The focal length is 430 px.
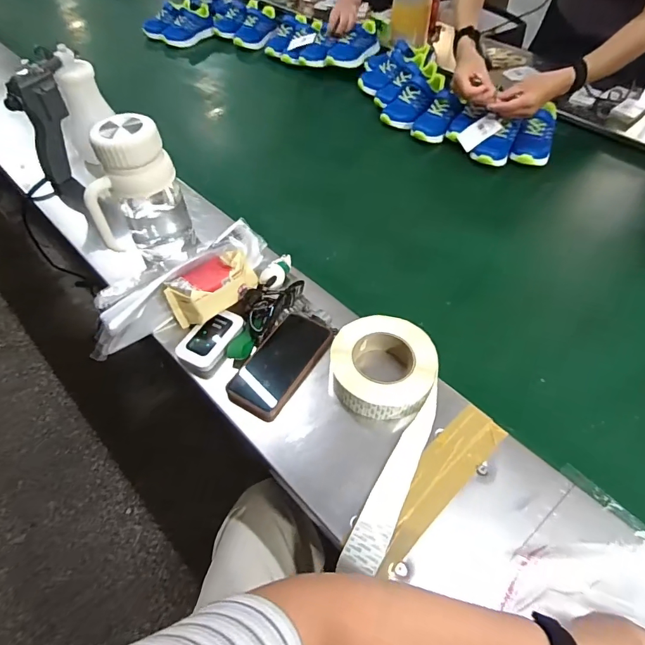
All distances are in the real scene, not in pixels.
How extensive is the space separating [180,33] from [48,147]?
76.3 cm

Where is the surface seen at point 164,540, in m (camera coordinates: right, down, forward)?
(-0.413, 0.572, 1.097)

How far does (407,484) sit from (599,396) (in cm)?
41.3

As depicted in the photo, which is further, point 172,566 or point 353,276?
point 172,566

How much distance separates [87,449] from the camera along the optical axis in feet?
4.093

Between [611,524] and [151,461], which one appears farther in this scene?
[151,461]

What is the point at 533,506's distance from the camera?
475mm

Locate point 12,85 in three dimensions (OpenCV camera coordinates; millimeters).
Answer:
(-528, -402, 752)

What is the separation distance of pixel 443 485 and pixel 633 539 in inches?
7.96

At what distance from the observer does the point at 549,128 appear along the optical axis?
91.7cm

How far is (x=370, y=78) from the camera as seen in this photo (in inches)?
43.73

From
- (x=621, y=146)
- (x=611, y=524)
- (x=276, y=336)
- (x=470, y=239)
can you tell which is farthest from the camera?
(x=621, y=146)

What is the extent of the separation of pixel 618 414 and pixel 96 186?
34.23 inches

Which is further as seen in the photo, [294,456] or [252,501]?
[252,501]

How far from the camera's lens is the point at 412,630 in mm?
326

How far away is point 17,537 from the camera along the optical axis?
1101 millimetres

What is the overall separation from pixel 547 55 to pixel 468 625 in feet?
5.007

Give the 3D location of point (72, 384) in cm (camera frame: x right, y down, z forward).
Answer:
(-81.8, 20.6, 139.7)

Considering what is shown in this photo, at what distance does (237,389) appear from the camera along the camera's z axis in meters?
0.565

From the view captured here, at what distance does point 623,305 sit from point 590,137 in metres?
0.543

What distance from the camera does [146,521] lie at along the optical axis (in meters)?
1.128

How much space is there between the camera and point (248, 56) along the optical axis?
131.6 cm

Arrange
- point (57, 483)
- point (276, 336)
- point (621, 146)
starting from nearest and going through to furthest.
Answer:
point (276, 336), point (621, 146), point (57, 483)
